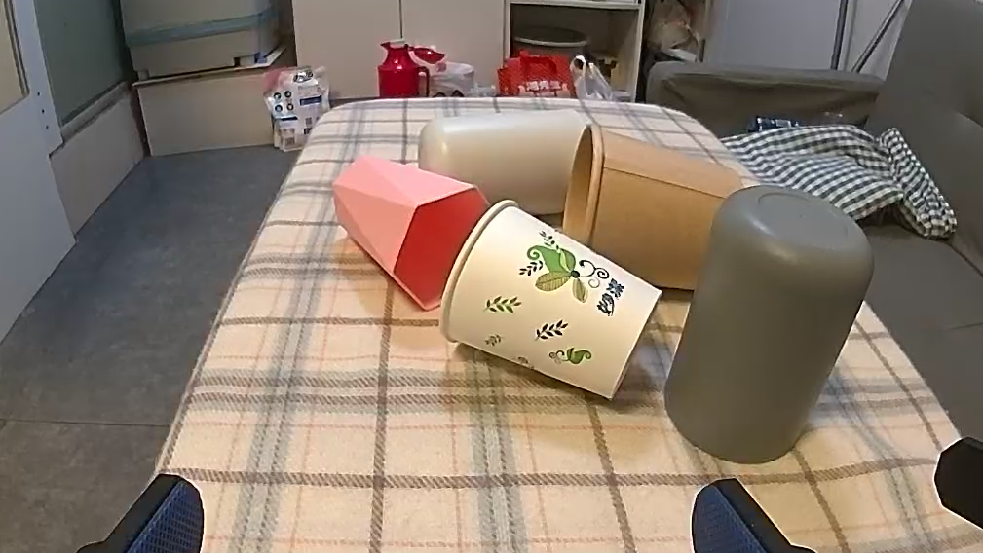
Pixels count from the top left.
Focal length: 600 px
<question>The grey cup at (789, 267) is the target. Which way does the beige cup at (529, 298) have to move in the image to reach it, right or left? Answer in JSON.</question>
<answer>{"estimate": "right"}</answer>
<question>Hey, can you tell me if the beige cup at (529, 298) is narrower than 7.1 cm? Answer in JSON.</question>
<answer>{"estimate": true}</answer>
<question>camera-relative depth of the tan cup at (643, 205) versus the grey cup at (789, 267): farther or closer? Answer in JSON.</question>
<answer>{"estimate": "farther"}</answer>
